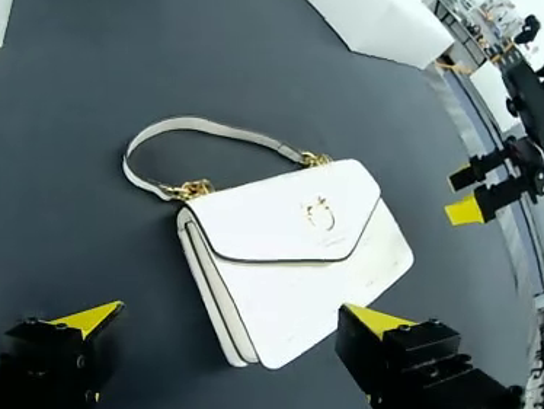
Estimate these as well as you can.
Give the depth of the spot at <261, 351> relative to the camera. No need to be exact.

19 cm

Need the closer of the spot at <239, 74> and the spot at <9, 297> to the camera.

the spot at <9, 297>

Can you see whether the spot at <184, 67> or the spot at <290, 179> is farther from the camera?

the spot at <184, 67>

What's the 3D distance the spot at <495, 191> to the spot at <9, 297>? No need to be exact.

42 cm

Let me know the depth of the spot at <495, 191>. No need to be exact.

23 cm

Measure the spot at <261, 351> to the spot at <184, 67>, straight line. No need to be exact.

32 cm

